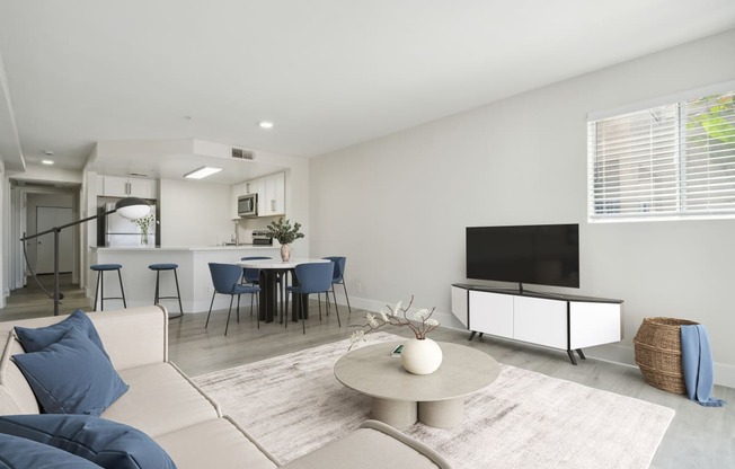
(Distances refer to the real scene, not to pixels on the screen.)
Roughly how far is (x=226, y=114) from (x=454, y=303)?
11.9 ft

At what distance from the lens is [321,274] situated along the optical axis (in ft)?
15.3

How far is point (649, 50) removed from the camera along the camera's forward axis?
307cm

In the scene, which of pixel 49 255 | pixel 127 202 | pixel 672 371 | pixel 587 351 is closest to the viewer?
pixel 127 202

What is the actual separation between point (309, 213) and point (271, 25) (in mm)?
4472

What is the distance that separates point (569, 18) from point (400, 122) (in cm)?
250

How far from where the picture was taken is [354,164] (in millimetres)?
6070

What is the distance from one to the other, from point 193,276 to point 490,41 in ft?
16.6

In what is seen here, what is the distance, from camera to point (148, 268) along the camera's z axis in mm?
5629

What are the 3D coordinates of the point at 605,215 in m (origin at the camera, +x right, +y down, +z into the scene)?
(2.25, -0.18, 3.42)

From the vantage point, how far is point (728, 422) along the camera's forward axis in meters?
2.25

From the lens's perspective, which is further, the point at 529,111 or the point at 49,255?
the point at 49,255

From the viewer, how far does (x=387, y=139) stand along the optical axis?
18.1 ft

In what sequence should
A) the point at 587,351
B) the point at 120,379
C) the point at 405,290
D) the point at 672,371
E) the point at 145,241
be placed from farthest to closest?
the point at 145,241 → the point at 405,290 → the point at 587,351 → the point at 672,371 → the point at 120,379

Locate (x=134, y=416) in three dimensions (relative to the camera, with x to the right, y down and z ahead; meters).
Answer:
(-0.94, 0.73, 1.46)

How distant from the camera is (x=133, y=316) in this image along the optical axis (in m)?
2.10

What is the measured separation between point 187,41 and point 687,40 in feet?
13.1

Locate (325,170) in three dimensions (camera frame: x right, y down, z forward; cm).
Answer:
(-78, -117, 665)

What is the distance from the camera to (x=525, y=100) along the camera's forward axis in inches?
154

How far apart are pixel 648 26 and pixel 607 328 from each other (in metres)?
2.40

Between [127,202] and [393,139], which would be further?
[393,139]

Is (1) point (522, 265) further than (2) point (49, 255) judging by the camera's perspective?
No

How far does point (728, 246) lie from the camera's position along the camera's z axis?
278 centimetres
